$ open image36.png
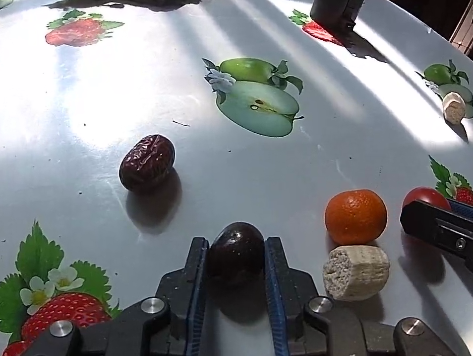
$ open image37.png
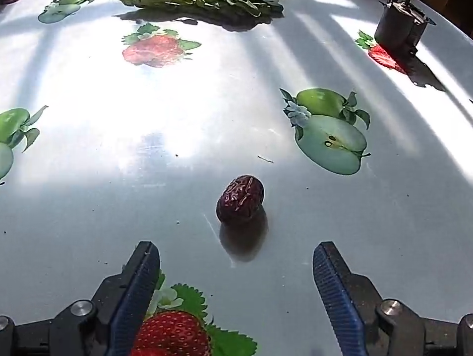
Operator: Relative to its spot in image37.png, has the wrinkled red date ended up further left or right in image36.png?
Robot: left
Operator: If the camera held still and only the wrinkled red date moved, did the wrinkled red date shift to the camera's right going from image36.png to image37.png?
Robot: yes
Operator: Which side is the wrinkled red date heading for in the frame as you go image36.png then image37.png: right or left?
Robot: right
